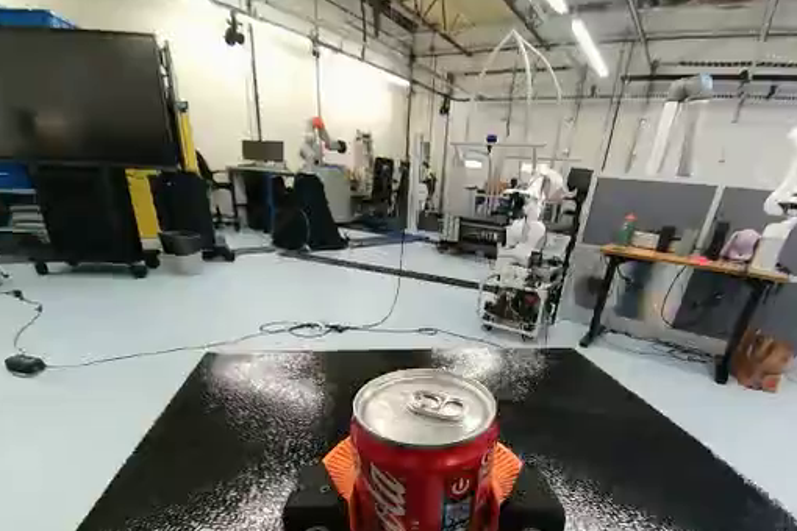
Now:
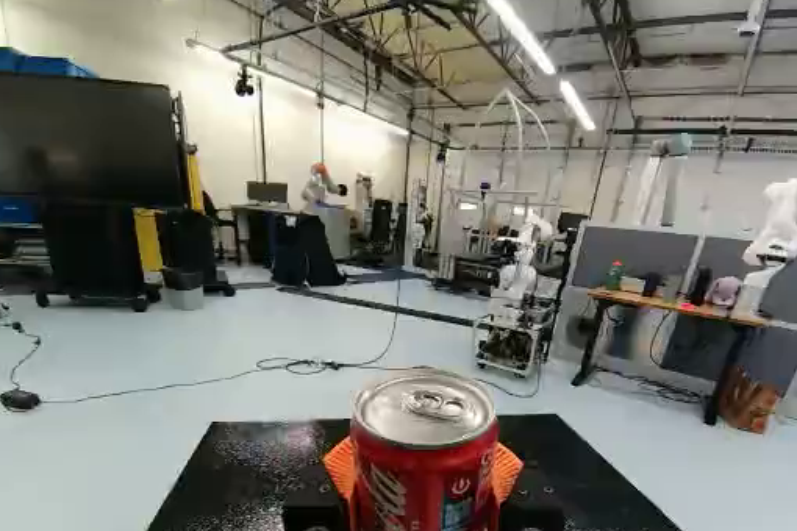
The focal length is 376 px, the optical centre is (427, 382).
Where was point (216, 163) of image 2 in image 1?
[208, 120]
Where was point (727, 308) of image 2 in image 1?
[744, 262]
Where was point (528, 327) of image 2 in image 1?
[536, 286]
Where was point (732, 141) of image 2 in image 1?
[753, 88]
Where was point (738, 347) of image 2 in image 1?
[753, 304]
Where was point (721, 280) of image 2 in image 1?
[739, 233]
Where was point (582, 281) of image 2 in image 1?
[592, 239]
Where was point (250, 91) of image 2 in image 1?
[241, 40]
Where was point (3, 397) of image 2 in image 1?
[8, 362]
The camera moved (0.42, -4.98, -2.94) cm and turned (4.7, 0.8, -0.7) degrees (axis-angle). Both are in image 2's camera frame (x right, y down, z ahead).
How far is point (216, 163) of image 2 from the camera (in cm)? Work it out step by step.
Same point in image 1: (208, 120)
Lens distortion: small
Without the rotation = (208, 120) rotated by (-4.7, -0.8, 0.7) degrees = (215, 159)
Parallax in y = 159 − 163 = -4 px, too small to triangulate
Depth ≈ 542.0 cm
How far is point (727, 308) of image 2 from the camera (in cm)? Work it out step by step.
Same point in image 1: (744, 262)
Lens distortion: small
Without the rotation = (744, 262) rotated by (-4.7, -0.8, 0.7) degrees = (730, 300)
Parallax in y = 300 − 308 = -8 px, too small to triangulate
Depth ≈ 251.4 cm
